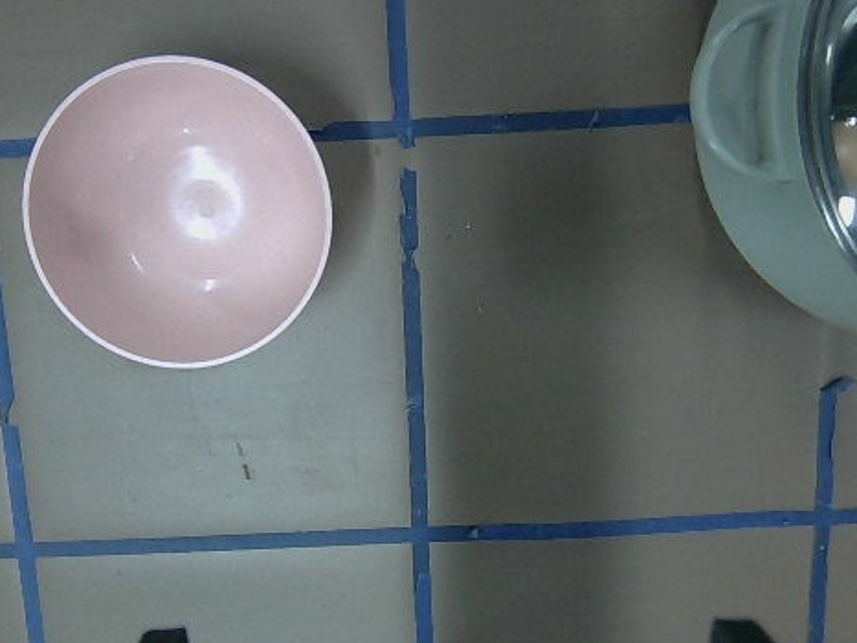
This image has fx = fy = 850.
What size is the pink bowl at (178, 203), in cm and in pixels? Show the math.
Actual size ≈ 14.8 cm
Edges: (177, 57), (177, 366)
Size in pixels = 366 - 57 = 309 px
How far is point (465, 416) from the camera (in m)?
0.493
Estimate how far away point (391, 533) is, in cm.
50.7
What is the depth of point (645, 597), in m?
0.513
